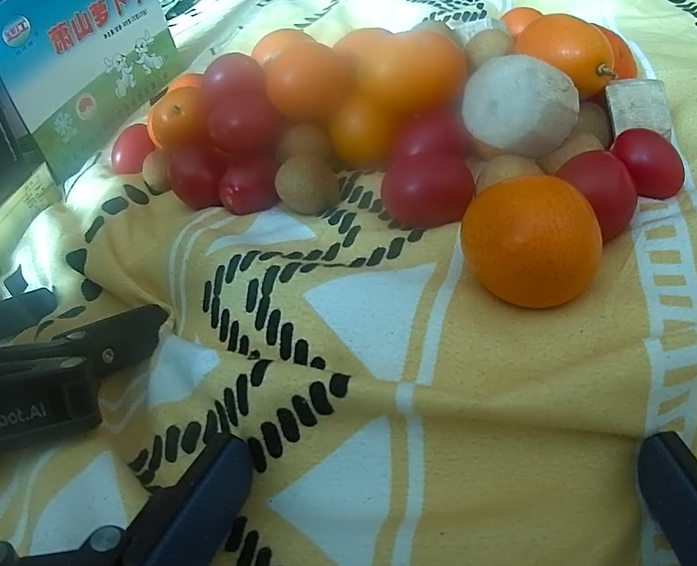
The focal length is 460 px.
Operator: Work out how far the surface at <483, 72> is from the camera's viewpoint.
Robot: About 17.3 centimeters
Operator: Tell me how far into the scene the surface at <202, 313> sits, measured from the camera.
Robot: About 19.5 centimeters
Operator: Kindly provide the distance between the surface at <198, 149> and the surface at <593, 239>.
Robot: About 20.6 centimeters
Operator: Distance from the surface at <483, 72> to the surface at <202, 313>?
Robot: About 15.6 centimeters
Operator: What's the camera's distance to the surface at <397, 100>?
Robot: About 20.2 centimeters
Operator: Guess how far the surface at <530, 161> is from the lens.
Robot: About 17.3 centimeters
